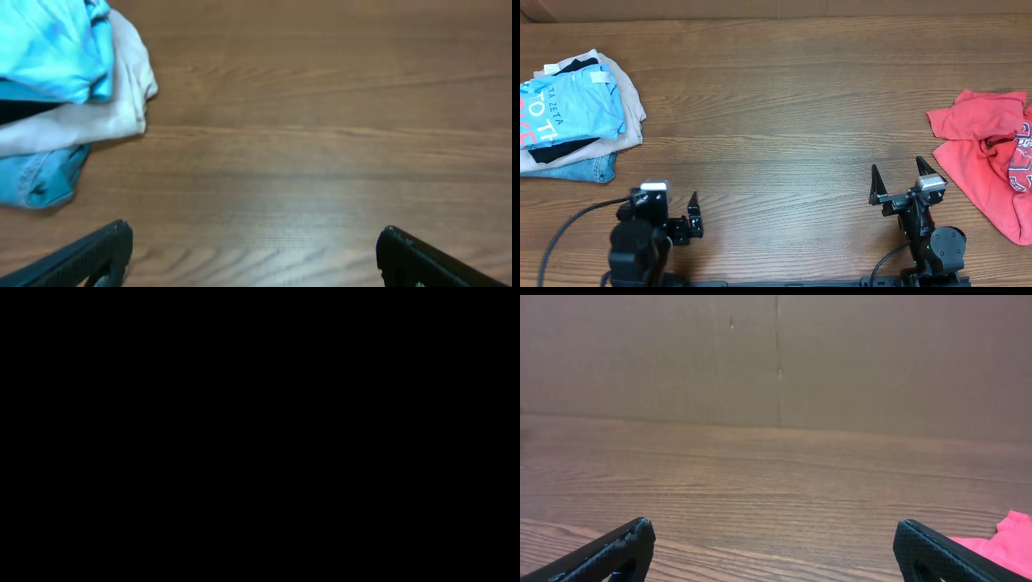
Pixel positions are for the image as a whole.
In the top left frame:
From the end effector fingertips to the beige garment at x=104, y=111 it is 29 cm.
